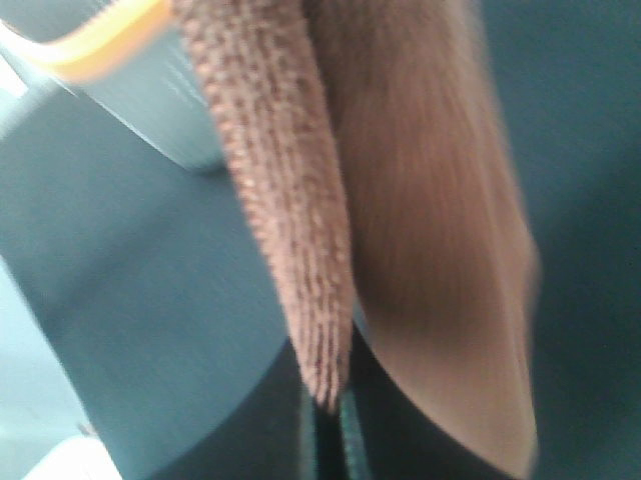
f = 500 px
In the depth comparison of point (201, 379) and point (78, 199), the closer one is point (201, 379).
The real-world distance between point (607, 155) and point (78, 199) is approximately 527 millimeters.
From the camera's viewpoint, the farther of point (548, 27) and point (607, 155) is point (548, 27).
